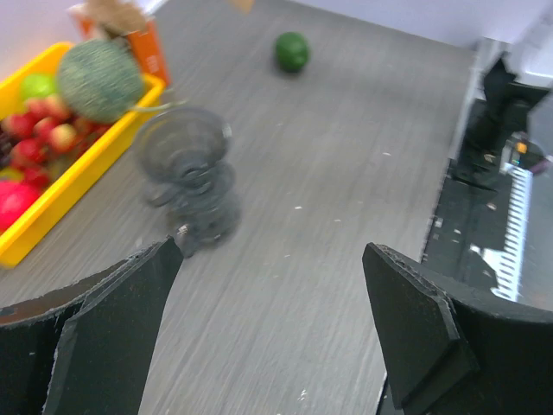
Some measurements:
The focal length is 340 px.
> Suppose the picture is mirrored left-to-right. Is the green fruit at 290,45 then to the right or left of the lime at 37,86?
Left
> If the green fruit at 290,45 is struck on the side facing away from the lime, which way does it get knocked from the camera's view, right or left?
Left
